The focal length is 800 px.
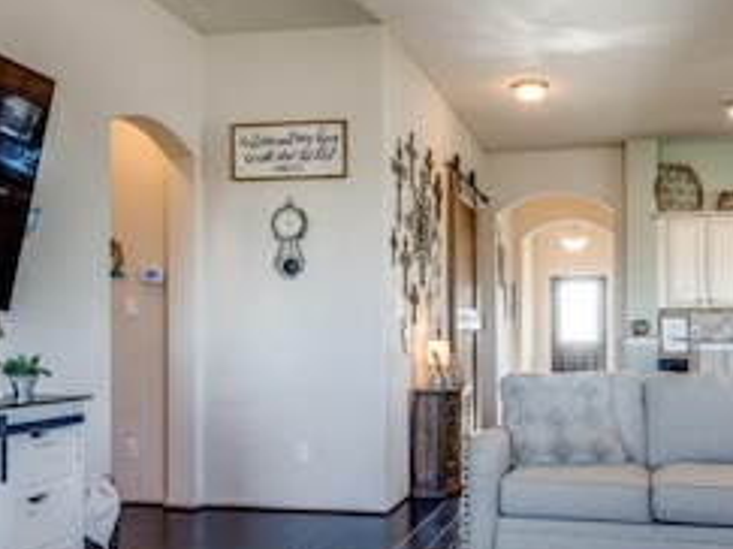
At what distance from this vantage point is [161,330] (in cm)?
528

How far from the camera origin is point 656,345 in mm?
7322

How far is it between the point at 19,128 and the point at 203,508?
2.55 meters

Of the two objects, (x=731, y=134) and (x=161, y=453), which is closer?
(x=161, y=453)

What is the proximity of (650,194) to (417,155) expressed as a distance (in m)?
3.07

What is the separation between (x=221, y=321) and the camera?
16.6 ft

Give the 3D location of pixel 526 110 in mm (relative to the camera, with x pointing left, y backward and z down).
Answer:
(-1336, -6526, -1305)

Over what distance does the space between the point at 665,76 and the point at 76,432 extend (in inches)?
176

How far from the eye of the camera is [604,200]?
7842 mm

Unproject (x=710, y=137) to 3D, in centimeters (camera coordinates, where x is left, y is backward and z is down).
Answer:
(-331, -742, -129)

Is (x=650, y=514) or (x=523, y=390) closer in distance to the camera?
(x=650, y=514)

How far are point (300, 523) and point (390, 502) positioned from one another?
1.83 feet

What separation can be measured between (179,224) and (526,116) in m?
3.12

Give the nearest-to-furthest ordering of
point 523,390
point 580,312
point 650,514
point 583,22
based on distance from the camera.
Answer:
1. point 650,514
2. point 523,390
3. point 583,22
4. point 580,312

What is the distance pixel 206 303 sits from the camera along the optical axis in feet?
16.6

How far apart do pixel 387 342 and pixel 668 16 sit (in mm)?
2447

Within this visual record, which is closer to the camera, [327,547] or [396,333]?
[327,547]

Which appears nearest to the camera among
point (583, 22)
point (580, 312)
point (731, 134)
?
point (583, 22)

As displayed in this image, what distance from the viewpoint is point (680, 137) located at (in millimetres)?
7428

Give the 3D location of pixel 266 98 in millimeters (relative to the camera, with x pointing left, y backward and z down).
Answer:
(547, -5064, -1029)

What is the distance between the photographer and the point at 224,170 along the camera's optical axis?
16.7 feet

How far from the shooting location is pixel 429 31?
4873 mm

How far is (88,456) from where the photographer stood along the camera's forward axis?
4.01 m
